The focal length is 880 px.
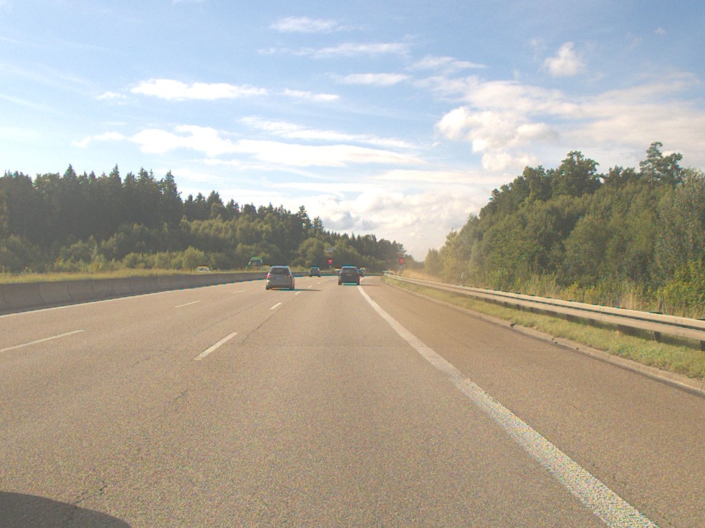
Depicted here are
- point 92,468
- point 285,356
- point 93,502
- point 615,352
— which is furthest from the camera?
point 615,352

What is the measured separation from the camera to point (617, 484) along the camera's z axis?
641 centimetres

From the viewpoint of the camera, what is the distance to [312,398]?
1017cm

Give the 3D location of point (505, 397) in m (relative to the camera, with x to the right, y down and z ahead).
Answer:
(1.83, 1.53, 10.54)

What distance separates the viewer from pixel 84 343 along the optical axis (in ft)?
55.8

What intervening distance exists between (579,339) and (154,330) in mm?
9647

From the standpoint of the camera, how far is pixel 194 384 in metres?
11.3

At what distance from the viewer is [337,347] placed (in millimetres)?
16828

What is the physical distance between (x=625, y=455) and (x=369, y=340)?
11.5 m

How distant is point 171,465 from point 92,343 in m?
11.1

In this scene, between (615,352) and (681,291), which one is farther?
(681,291)

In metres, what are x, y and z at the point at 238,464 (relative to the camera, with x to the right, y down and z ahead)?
(-0.87, 1.46, 6.70)

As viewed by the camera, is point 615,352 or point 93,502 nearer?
point 93,502

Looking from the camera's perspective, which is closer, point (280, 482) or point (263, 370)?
point (280, 482)

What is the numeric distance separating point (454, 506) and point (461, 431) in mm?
2667

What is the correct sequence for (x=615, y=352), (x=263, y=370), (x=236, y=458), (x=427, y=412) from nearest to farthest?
1. (x=236, y=458)
2. (x=427, y=412)
3. (x=263, y=370)
4. (x=615, y=352)

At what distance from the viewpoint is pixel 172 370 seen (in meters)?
12.8

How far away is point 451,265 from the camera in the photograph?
79.9 m

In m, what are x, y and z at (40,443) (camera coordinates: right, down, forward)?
(-2.65, 1.45, 7.43)

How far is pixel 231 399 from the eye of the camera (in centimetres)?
1004

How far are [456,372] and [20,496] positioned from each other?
8.12 meters

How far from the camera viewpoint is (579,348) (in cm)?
1812

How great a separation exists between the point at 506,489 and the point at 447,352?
9.90 m
